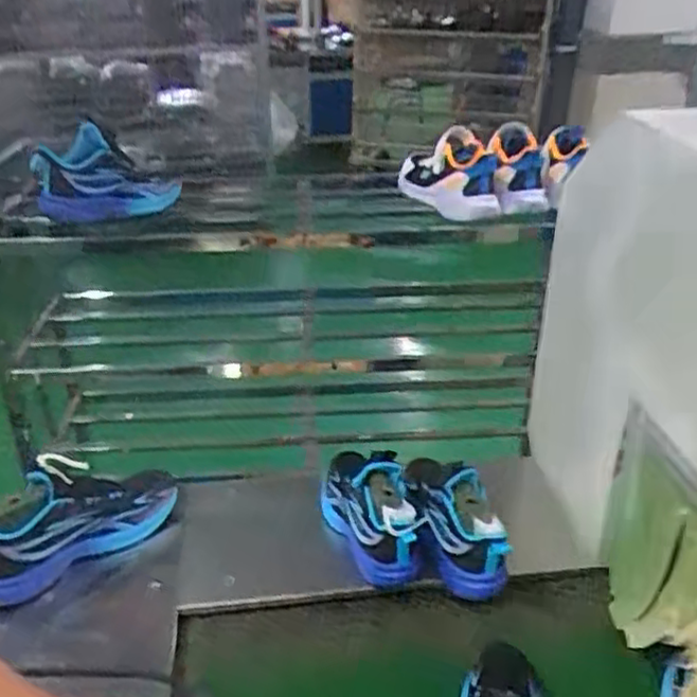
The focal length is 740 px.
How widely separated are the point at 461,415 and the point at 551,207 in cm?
57.6

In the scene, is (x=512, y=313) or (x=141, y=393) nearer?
(x=512, y=313)

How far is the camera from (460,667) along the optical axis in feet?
2.69

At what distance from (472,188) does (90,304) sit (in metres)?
0.76

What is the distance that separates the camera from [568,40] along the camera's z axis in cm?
248.0

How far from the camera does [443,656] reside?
851mm

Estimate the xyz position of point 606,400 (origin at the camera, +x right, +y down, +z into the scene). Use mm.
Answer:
(373, 76, 1071)

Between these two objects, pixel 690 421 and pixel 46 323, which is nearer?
pixel 690 421

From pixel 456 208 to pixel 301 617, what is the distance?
0.64 m

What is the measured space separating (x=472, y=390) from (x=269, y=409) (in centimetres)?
42.4

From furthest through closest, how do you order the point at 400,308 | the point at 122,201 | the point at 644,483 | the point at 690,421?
the point at 400,308 → the point at 122,201 → the point at 690,421 → the point at 644,483

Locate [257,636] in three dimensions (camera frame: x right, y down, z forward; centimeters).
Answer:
(-11.1, 35.2, 90.7)

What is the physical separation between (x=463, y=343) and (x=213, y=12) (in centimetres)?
183.2

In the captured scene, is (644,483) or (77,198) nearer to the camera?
(644,483)

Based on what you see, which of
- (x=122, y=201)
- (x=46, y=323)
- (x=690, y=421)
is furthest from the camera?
(x=46, y=323)

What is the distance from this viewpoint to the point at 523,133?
1.13 meters

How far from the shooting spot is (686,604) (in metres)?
0.77

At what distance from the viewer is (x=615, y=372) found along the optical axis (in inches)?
40.74

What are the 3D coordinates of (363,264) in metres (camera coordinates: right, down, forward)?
(0.030, -0.167, 1.470)

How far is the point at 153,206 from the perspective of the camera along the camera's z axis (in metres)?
1.14

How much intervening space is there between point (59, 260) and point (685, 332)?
1003 mm

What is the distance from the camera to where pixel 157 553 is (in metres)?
1.08

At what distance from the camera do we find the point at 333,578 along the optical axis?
1038 mm
